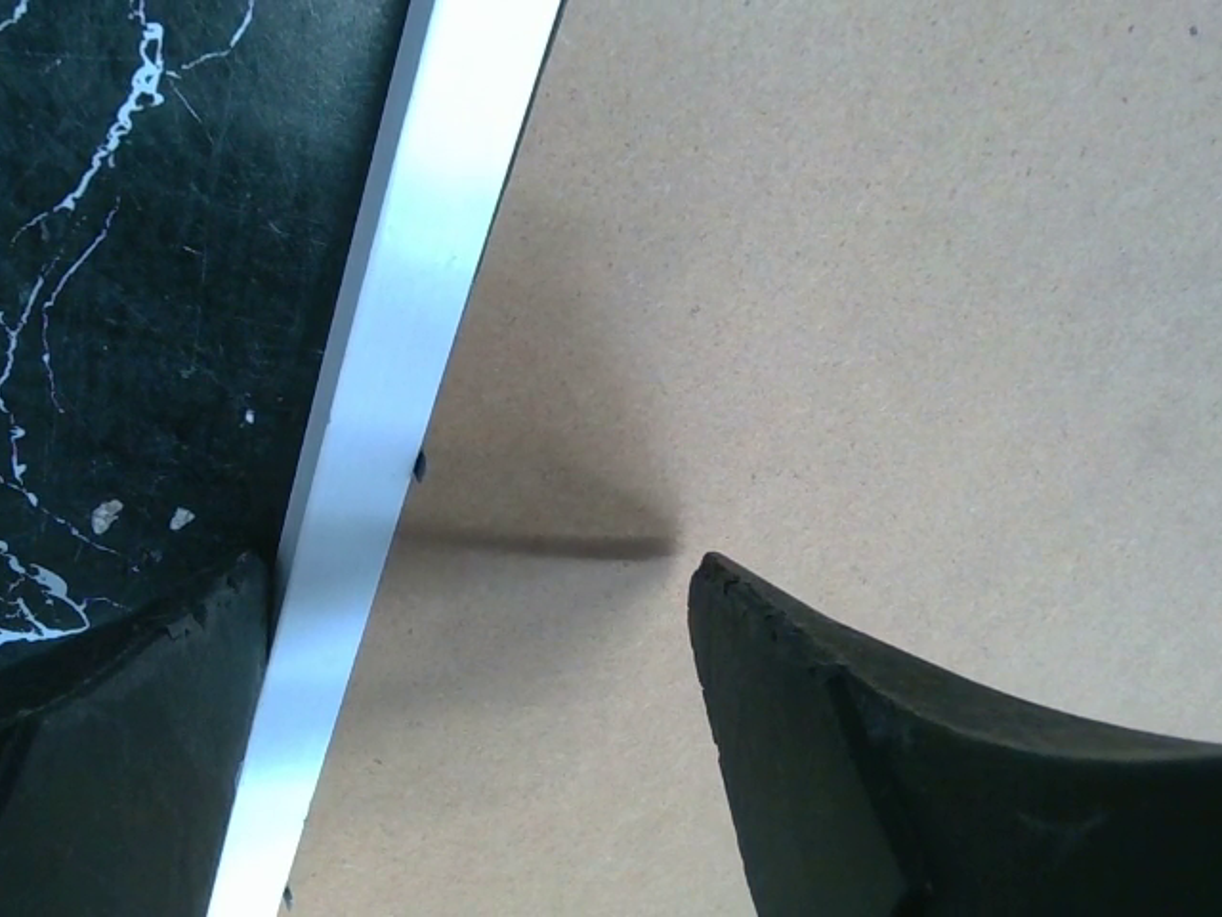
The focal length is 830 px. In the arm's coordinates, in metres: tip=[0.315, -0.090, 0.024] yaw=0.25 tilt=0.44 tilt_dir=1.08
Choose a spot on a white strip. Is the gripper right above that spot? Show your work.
White strip: pixel (470, 42)
Spot straight below the gripper: (477, 558)
Offset right in the image ≈ 0.001 m
Offset up in the image ≈ 0.084 m
Image right, in the arm's axes = (cos(yaw), sin(yaw)) = (cos(0.25), sin(0.25)) = (0.969, 0.247)
Image up, in the arm's axes = (-sin(yaw), cos(yaw)) = (-0.247, 0.969)
Move = offset right × image right + offset up × image up = 0.001 × (0.969, 0.247) + 0.084 × (-0.247, 0.969) = (-0.020, 0.082) m
Target = tip + move = (0.315, -0.090) + (-0.020, 0.082) = (0.295, -0.008) m
Length of the move = √((-0.020)² + 0.082²) = 0.084 m
Lined up (within 0.02 m)? 0.084 ≥ 0.02, so no
